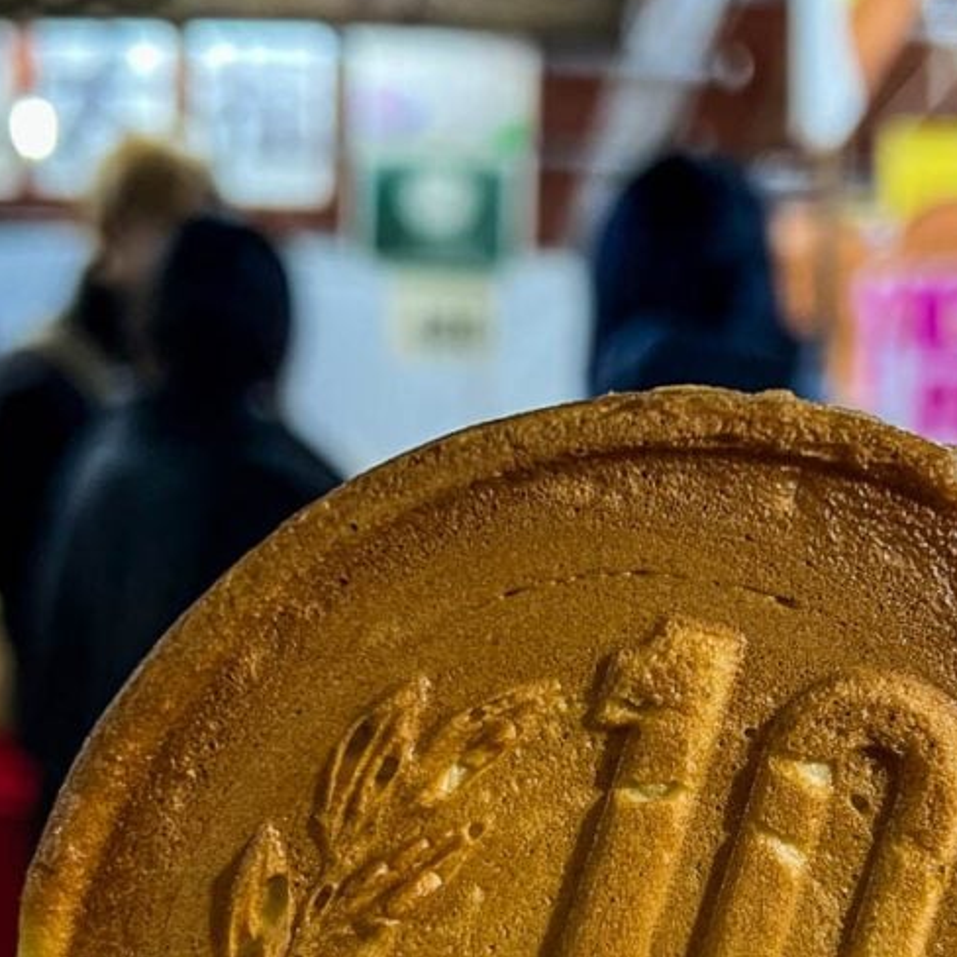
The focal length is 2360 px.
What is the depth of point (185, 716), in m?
1.357
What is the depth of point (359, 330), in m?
4.686
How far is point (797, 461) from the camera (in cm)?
134.7
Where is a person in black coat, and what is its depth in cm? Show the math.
Location: (167, 483)
Opposite edges: (46, 812), (271, 246)
Size in the image = sqrt((271 - 46)**2 + (812 - 246)**2) = 609 px
True size ~ 75.9 cm
Depth = focal length * true size / size in the image = 2360 * 75.9 / 609 = 294.1 cm
